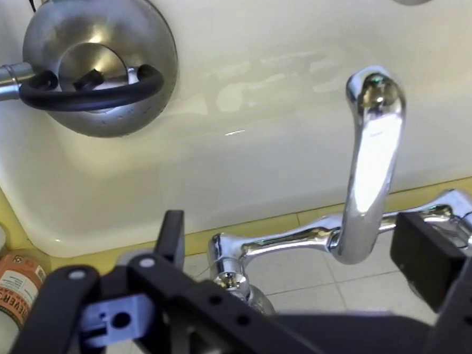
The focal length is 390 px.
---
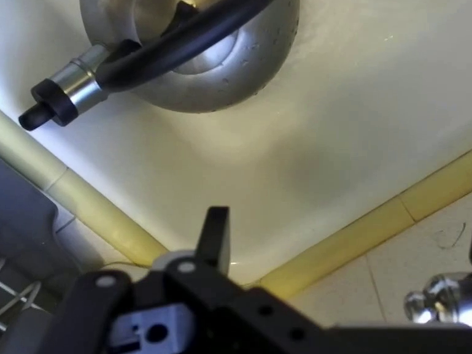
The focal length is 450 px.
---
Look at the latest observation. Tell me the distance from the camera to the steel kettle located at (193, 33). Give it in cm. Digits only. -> 24.5
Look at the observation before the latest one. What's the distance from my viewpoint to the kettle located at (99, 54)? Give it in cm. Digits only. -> 41.6
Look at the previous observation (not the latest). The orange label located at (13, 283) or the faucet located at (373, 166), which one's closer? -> faucet
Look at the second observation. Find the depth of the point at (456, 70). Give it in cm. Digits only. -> 39.6
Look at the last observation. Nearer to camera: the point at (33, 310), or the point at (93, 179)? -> point at (33, 310)
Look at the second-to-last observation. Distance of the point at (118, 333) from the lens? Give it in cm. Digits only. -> 11.2
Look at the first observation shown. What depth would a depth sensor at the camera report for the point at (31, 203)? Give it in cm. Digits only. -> 49.4
